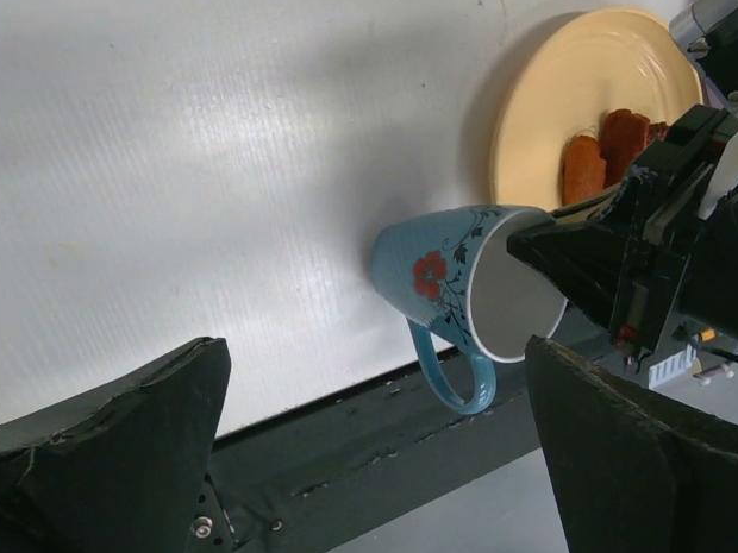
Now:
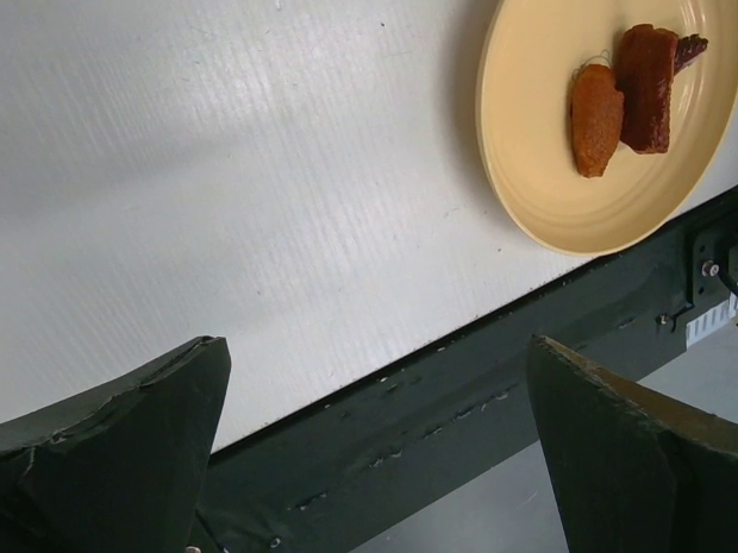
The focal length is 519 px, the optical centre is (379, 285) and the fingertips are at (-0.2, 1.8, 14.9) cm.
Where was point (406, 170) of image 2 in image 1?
[427, 200]
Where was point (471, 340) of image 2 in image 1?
[461, 360]
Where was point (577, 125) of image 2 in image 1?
[568, 182]
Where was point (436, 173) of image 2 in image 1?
[450, 204]
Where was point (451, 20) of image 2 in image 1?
[476, 90]
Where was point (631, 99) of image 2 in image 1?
[611, 166]
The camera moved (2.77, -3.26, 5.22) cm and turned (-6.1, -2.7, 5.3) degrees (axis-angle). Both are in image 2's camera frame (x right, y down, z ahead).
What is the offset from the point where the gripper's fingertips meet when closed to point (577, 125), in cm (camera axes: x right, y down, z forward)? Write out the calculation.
In image 1: (568, 182)
Lens distortion: small
Without the rotation = (568, 182) rotated by (6.1, 2.7, -5.3) degrees = (589, 101)
Parallax in y = 101 − 125 = -24 px
Pixels from centre = 101 − 285 = -184 px
Depth = (focal length × move down − pixels from centre × move ahead) / parallax = (519 × (-3.26) − (-184) × 5.22) / (-24) = (-1691.94 − (-960.48)) / (-24) = -731.46 / (-24) = 30.5 cm
Right of the camera ≈ 11.7 cm
Down from the camera ≈ -9.5 cm
From the fingertips = (right, down, depth) − fingertips = (11.7, -9.5, 30.5) − (-0.2, 1.8, 14.9) = (11.9, -11.3, 15.6) cm
If I closed now, would that point be between the fingertips? no
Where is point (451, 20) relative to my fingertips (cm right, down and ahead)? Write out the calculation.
In image 1: (476, 90)
Lens distortion: small
Without the rotation = (476, 90) rotated by (6.1, 2.7, -5.3) degrees = (485, 12)
Parallax in x = 485 − 451 = 34 px
Pixels from centre = 485 − 379 = 106 px
Depth = (focal length × move right − pixels from centre × move ahead) / parallax = (519 × 2.77 − 106 × 5.22) / 34 = (1437.63 − 553.32) / 34 = 884.31 / 34 = 26.0 cm
Right of the camera ≈ 3.7 cm
Down from the camera ≈ -13.4 cm
From the fingertips = (right, down, depth) − fingertips = (3.7, -13.4, 26.0) − (-0.2, 1.8, 14.9) = (3.9, -15.2, 11.1) cm
If I closed now, would that point be between the fingertips? no
